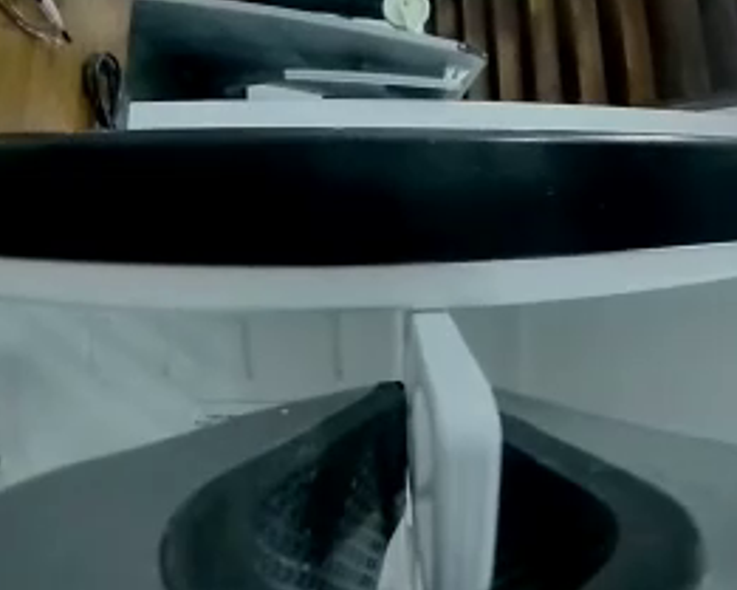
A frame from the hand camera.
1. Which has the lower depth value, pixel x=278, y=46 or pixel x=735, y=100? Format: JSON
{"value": "pixel x=278, y=46"}
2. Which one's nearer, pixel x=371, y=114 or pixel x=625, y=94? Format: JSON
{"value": "pixel x=371, y=114"}
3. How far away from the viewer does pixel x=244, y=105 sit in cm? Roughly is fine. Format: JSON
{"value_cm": 112}
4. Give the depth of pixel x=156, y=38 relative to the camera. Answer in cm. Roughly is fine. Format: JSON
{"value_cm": 118}
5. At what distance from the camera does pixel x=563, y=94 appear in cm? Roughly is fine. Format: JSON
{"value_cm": 213}
